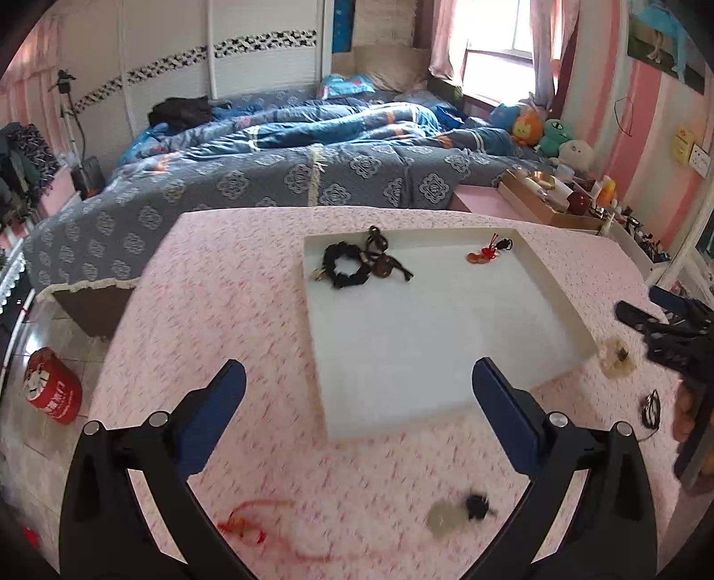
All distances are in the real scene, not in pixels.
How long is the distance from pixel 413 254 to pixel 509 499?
32.2 centimetres

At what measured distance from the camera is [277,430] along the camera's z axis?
0.213 meters

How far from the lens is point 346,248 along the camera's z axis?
0.345 m

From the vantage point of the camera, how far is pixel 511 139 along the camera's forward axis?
1.099m

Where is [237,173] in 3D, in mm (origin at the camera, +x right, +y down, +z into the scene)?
(-305, -295, 614)

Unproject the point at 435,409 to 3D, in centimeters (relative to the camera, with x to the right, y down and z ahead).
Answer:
(7.3, 11.2, 23.5)

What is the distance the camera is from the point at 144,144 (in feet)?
4.075

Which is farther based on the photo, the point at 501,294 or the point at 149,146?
the point at 149,146

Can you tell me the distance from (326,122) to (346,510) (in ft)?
4.526

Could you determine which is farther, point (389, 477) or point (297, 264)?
point (297, 264)

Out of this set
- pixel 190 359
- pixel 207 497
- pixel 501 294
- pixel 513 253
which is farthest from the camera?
pixel 513 253

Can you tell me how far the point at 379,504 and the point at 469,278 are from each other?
0.291 m

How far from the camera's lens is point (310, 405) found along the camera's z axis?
0.761ft

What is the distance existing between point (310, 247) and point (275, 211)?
0.137 m

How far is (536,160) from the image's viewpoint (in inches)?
37.20

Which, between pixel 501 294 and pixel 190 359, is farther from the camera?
pixel 501 294

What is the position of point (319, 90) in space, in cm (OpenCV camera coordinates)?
(-31.1, -163.0, 182.3)

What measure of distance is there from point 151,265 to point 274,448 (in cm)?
32.2

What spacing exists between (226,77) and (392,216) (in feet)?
8.129

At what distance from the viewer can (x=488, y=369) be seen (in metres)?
0.096

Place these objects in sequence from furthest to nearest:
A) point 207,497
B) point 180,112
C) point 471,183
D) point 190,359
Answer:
point 180,112 → point 471,183 → point 190,359 → point 207,497

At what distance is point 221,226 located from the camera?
397mm

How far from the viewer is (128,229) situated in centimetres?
60.1
